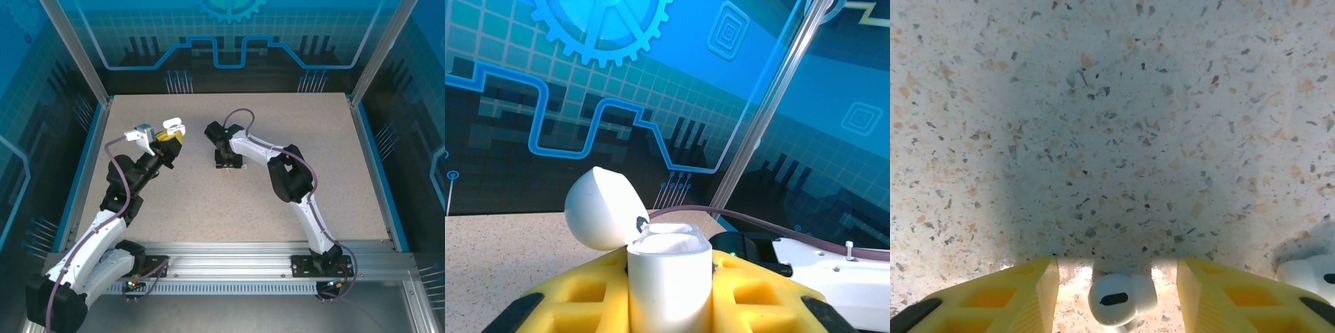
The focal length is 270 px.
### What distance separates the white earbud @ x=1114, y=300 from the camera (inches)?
3.2

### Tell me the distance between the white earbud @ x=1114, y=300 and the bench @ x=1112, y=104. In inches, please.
2.3

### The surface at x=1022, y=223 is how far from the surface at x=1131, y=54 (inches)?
2.5

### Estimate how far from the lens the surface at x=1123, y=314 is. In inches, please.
3.2

